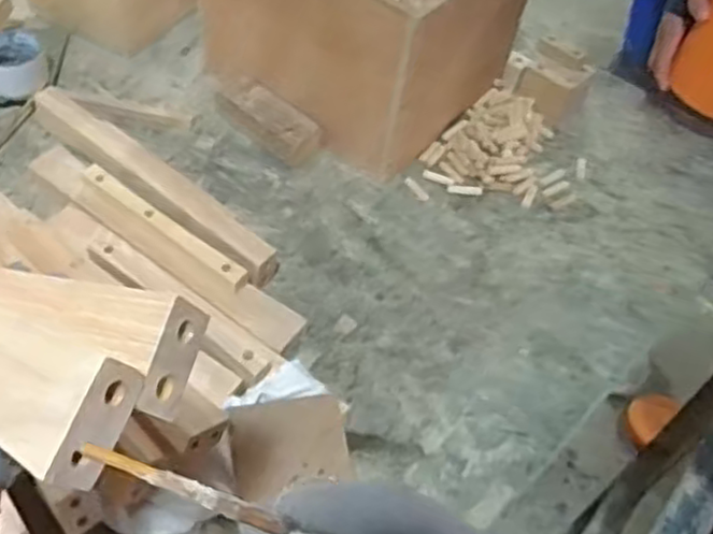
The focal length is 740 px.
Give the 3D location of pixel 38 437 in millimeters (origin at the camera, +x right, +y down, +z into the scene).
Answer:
(-114, 61, 262)

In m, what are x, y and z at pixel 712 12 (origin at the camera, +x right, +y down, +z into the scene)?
(0.426, -0.309, 0.923)

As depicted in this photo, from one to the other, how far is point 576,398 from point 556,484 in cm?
89.5

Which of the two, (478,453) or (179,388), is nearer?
(179,388)

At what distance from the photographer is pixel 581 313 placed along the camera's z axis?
2.666ft

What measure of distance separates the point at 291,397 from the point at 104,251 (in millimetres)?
242

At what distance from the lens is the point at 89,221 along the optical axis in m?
0.78

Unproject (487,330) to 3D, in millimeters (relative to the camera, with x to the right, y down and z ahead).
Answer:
(132, 63, 792)

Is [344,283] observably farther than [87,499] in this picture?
Yes

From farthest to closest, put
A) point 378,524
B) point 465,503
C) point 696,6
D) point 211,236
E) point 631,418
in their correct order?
point 631,418 → point 696,6 → point 211,236 → point 465,503 → point 378,524

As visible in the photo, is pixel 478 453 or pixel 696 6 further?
pixel 696 6

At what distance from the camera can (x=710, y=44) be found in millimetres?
940

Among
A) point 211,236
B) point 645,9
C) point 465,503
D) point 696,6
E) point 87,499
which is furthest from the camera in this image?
point 645,9

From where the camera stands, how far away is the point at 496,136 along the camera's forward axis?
0.95 metres

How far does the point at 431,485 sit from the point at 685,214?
483 mm

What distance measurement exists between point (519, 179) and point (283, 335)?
1.230 ft

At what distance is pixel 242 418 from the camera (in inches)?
25.92

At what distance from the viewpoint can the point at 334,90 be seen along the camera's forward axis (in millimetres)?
880

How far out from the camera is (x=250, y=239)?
2.556ft

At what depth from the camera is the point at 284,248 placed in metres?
0.83

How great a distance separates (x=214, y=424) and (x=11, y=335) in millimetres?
323

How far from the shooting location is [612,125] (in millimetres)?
1026

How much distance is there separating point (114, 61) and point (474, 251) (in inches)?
22.07
